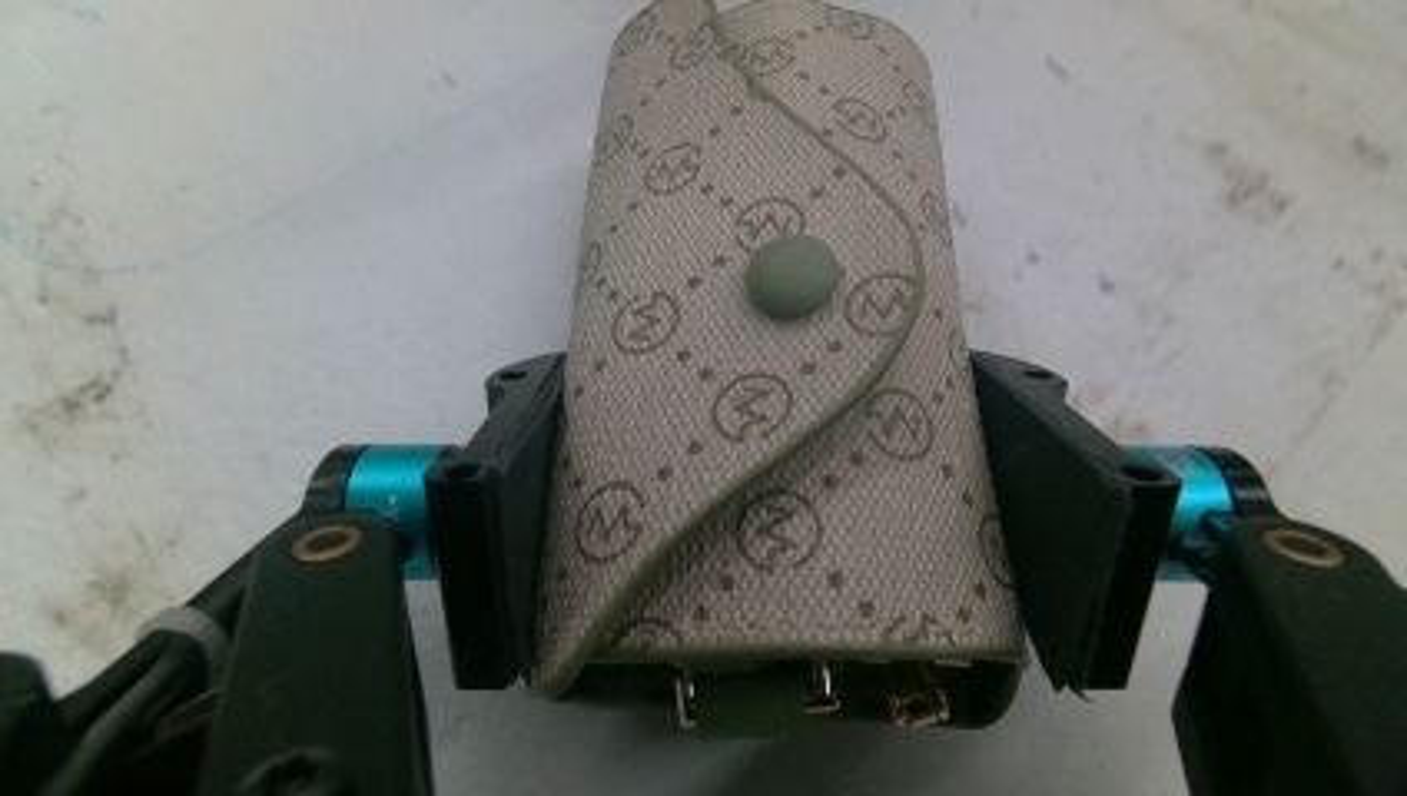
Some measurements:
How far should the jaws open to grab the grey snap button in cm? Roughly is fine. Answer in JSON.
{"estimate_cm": 1}
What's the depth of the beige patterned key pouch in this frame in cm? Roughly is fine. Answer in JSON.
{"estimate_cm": 8}
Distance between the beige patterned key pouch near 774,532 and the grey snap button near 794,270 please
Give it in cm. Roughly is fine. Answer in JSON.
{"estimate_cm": 3}
